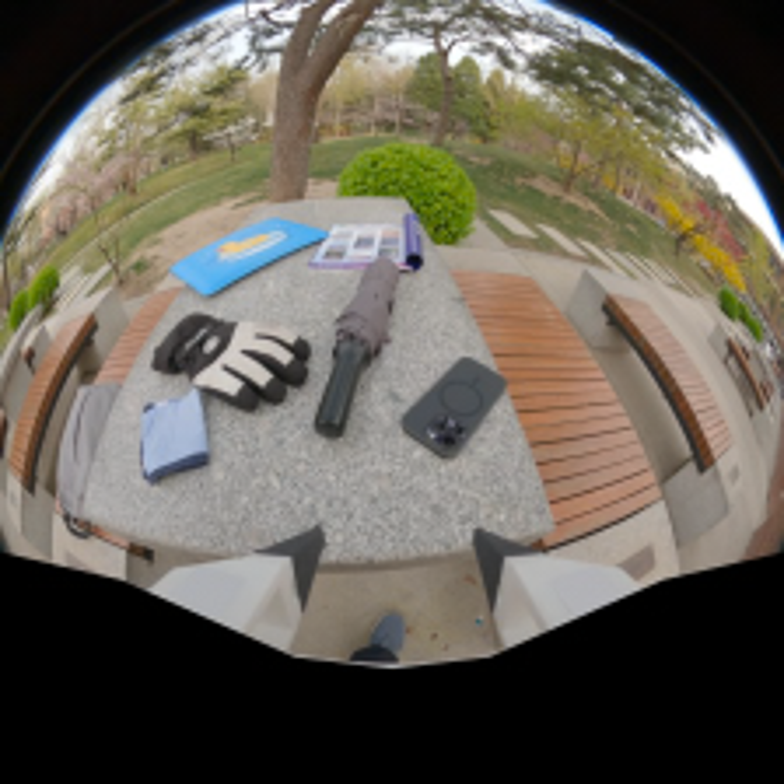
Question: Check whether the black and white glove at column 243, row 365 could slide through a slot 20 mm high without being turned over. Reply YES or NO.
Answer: NO

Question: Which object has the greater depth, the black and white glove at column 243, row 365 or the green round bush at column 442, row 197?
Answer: The green round bush is further.

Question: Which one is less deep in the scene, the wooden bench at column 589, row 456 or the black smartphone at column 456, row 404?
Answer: Looks like the black smartphone.

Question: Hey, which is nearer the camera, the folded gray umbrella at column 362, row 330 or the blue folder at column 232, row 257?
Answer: The folded gray umbrella is nearer.

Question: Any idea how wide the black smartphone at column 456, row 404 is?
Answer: Close to 70 mm.

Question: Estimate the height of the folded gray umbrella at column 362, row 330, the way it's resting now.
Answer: Its top is 55 mm up.

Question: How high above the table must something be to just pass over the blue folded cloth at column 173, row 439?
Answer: Its top is 18 mm up.

